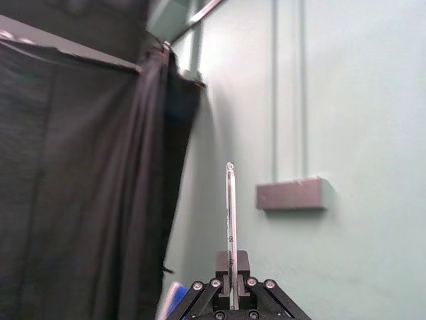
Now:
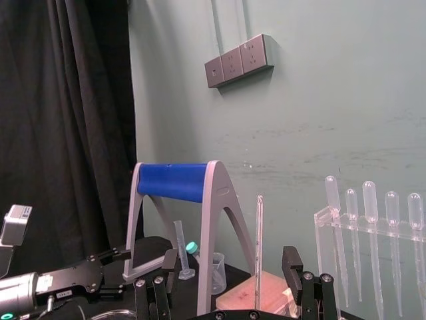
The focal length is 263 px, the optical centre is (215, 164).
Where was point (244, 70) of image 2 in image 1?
[296, 204]
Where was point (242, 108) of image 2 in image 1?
[287, 238]
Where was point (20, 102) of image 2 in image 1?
[81, 181]
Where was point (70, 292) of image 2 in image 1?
out of view
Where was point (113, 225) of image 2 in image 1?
out of view
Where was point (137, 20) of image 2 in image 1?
[200, 128]
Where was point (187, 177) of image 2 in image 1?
out of view
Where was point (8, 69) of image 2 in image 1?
[82, 152]
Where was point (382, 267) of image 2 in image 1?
out of view
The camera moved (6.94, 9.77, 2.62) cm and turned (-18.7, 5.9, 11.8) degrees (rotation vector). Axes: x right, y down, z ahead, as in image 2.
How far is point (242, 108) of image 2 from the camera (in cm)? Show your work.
Match in image 1: (287, 238)
Lens distortion: small
Without the rotation = (287, 238) rotated by (18.7, -5.9, -11.8) degrees = (261, 138)
Parallax in y = 138 - 108 = 30 px
Pixels from centre = 138 - 164 = -26 px
Depth = (focal length · move down - pixels from centre · move ahead) / parallax = (263 · 9.77 - (-26) · 2.62) / 30 = (2569.51 - (-68.12)) / 30 = 2637.63 / 30 = 87.9 cm
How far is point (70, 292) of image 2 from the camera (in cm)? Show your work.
Match in image 1: out of view, so can't triangulate
Estimated depth ≈ 41.3 cm
